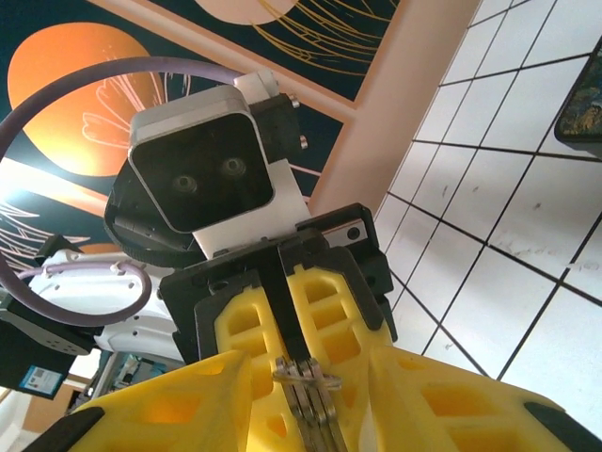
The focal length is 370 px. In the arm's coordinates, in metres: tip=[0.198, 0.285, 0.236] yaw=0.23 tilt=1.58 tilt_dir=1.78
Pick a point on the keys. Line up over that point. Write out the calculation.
Keys: pixel (308, 403)
Spot straight below the gripper: (332, 376)
Gap right in the image ≈ -0.011 m
Gap up in the image ≈ -0.002 m
Image right, in the arm's axes = (cos(yaw), sin(yaw)) = (cos(0.23), sin(0.23)) = (0.974, 0.228)
Image up, in the arm's axes = (-sin(yaw), cos(yaw)) = (-0.228, 0.974)
Move = gap right × image right + gap up × image up = -0.011 × (0.974, 0.228) + (-0.002) × (-0.228, 0.974) = (-0.010, -0.004) m
New position = tip + move = (0.198, 0.285) + (-0.010, -0.004) = (0.188, 0.281) m
Distance to move = √((-0.010)² + (-0.004)²) = 0.011 m
Lined up before moving (within 0.02 m)? 0.011 < 0.02, so yes
